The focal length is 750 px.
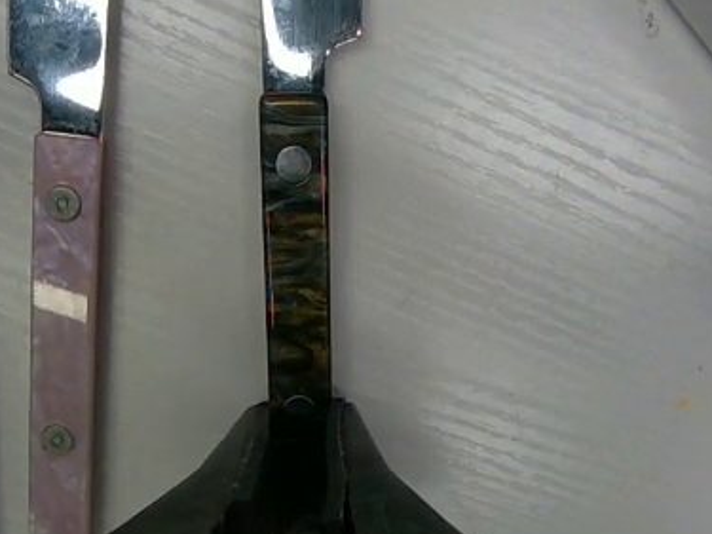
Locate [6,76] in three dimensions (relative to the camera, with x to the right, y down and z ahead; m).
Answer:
(-0.063, -0.034, 0.134)

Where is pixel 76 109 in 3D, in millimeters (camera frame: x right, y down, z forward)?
(-50, -28, 134)

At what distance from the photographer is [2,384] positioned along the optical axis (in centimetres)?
14.5

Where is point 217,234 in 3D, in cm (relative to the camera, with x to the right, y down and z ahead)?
(-2.6, -0.6, 14.1)

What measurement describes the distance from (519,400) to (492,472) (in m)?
0.017

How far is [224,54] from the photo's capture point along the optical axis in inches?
5.33

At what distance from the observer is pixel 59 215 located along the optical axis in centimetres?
13.5

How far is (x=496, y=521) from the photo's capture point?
0.513 ft

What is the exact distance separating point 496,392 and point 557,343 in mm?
15

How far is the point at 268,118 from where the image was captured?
0.134 m

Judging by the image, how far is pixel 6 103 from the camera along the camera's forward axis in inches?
5.32

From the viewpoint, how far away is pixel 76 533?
0.487 ft

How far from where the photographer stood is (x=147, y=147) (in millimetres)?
138

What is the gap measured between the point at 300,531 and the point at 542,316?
6.3 centimetres

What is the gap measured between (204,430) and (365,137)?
0.215 ft

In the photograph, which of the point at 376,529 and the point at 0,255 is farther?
the point at 0,255

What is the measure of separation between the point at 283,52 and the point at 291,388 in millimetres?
61

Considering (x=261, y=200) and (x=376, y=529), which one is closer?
(x=376, y=529)

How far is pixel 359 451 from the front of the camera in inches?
4.47

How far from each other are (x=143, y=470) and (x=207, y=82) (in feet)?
0.254

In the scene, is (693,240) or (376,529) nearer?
(376,529)
